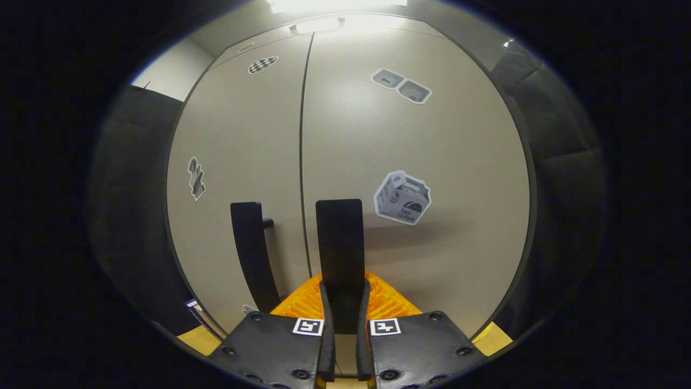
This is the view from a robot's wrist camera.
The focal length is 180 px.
Estimate how far from the lens the point at 368,260 is. Use a full sentence.
The distance from the camera to the point at 368,260 is 14.6 cm.
Need to know the nearer one: the point at 352,241 or the point at 376,268. Use a full sentence.
Looking at the point at 352,241 and the point at 376,268, the camera sits closer to the point at 352,241.
Estimate the distance between the camera and the point at 286,147. Use a full sentence.
Looking through the camera, the point at 286,147 is about 15.7 cm away.
Which of the point at 276,301 and the point at 364,133 is at the greater distance from the camera? Use a full sentence.
Comparing the point at 364,133 and the point at 276,301, the more distant object is the point at 364,133.
